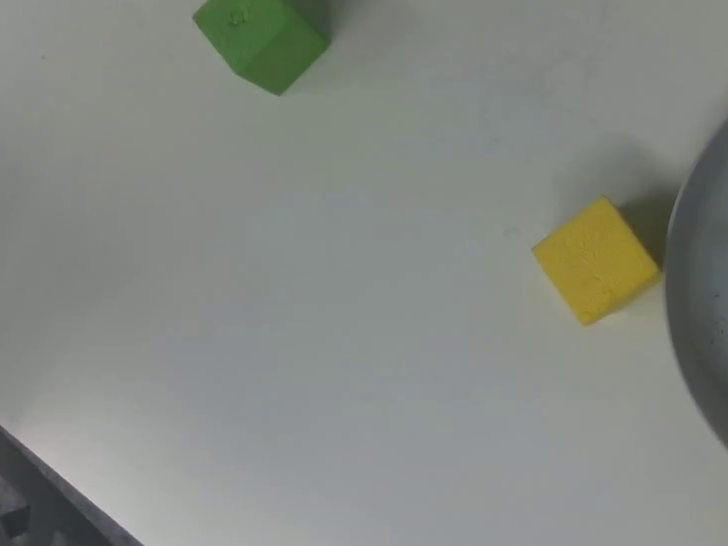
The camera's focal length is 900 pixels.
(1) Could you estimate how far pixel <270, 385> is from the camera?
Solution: 42 cm.
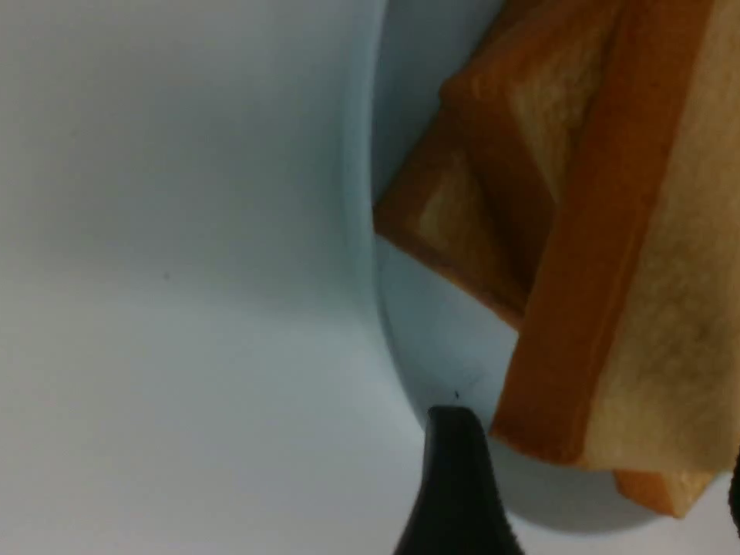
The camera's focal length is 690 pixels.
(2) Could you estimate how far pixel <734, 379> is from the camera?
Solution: 13 cm.
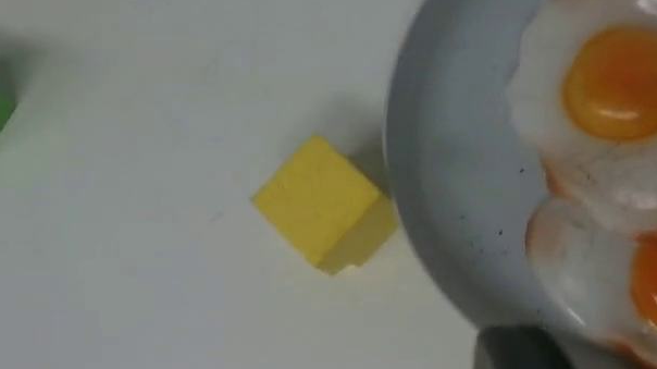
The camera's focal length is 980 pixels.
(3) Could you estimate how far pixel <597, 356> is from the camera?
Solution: 33 cm.
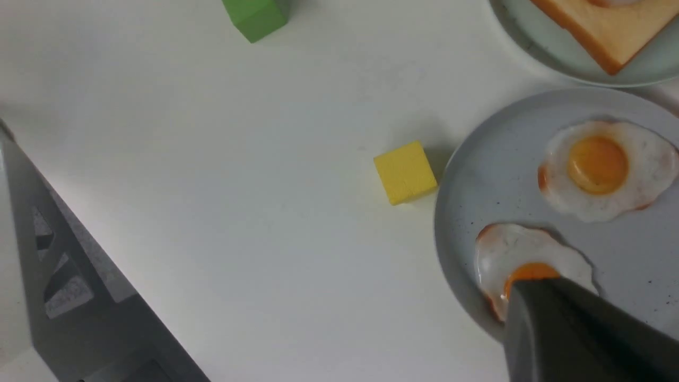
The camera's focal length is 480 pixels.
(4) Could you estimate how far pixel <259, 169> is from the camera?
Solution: 39 cm.
